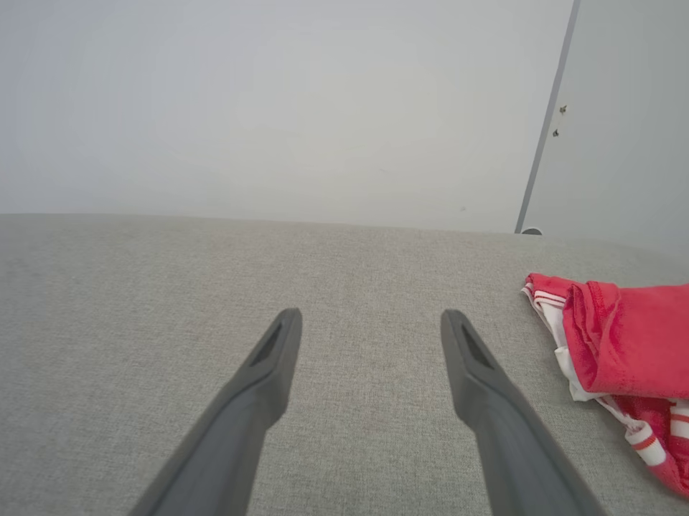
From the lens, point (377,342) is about 10.7 in away.
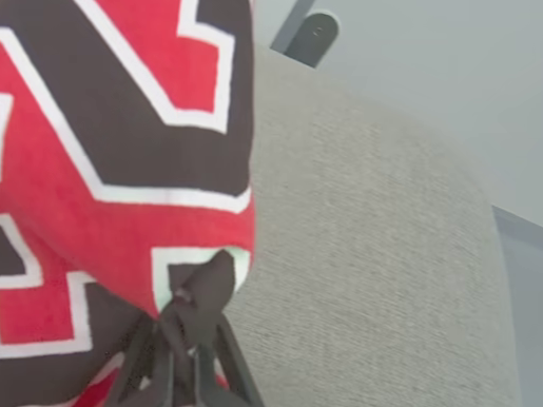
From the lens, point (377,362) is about 10.9 in away.
